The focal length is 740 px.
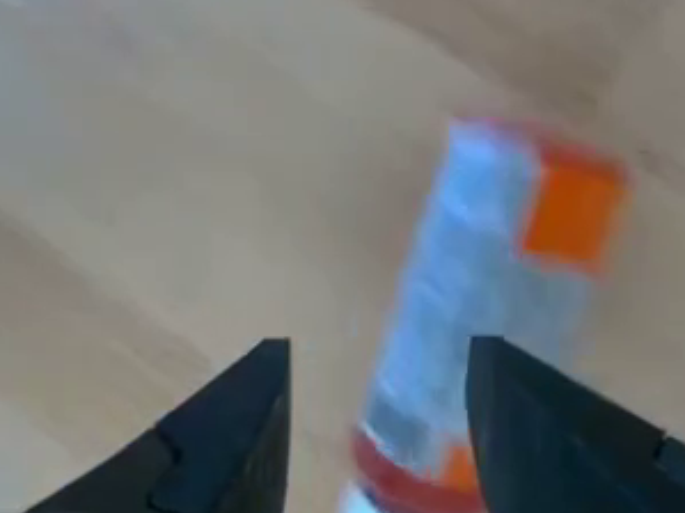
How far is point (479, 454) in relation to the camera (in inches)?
3.98

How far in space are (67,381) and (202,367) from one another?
39mm

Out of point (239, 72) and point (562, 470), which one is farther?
point (239, 72)

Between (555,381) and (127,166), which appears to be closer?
(555,381)

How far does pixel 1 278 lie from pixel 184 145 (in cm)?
6.3

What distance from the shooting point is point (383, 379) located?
14.6 centimetres

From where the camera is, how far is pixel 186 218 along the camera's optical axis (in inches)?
7.08

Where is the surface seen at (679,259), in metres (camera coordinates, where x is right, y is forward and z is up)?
(0.071, 0.162, -0.001)

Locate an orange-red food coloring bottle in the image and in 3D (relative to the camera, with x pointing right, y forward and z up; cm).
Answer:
[459,259], at (2.1, 13.5, -0.1)

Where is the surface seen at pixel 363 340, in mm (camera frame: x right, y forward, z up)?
(4, 176, -20)

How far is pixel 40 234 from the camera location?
18.7 cm

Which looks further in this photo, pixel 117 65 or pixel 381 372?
pixel 117 65

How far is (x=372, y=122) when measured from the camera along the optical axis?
169 mm

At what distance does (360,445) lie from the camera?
0.15 meters

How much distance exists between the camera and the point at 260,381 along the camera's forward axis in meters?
0.09

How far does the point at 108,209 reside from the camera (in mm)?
183

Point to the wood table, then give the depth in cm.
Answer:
(12, 168), 18.6 cm

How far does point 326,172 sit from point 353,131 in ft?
0.04

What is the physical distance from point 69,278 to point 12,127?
0.137 ft
